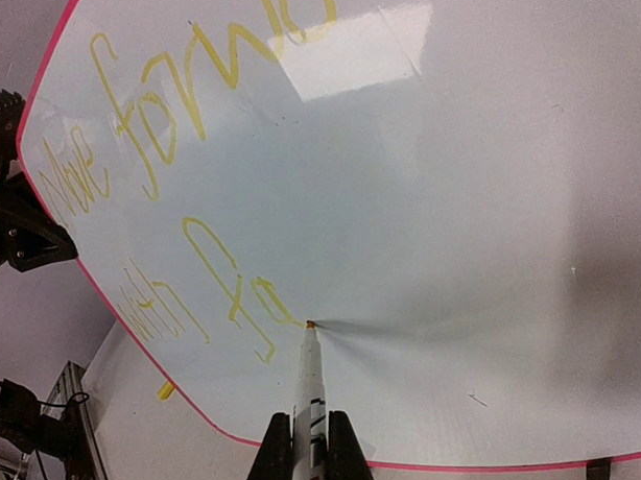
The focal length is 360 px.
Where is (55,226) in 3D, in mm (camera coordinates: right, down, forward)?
(-194, -10, 214)

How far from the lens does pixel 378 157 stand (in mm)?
98

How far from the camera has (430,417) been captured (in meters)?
0.153

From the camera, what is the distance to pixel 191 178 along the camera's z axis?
0.132 metres

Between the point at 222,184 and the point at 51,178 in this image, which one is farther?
the point at 51,178

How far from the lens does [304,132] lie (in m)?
0.103

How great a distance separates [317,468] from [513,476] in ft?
0.551

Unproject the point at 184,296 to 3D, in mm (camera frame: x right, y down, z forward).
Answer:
(-72, 30, 180)

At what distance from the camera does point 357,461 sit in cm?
6.7

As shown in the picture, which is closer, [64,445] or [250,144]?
[250,144]

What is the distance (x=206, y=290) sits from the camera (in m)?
0.168

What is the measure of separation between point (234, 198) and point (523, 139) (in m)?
0.097

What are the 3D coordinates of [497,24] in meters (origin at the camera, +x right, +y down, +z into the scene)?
(0.041, -0.050, 0.067)

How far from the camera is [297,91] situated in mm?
97

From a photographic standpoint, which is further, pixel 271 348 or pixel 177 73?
pixel 271 348

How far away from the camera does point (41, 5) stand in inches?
16.37

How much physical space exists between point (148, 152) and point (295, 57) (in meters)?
0.079

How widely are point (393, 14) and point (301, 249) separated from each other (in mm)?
83

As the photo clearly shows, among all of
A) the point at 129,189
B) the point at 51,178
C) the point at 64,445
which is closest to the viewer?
the point at 129,189

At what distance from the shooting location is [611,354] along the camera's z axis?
96 millimetres

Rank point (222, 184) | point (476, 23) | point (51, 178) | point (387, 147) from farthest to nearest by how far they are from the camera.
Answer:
point (51, 178) > point (222, 184) > point (387, 147) > point (476, 23)

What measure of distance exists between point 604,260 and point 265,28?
0.119 metres

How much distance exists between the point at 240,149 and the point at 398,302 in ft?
0.246
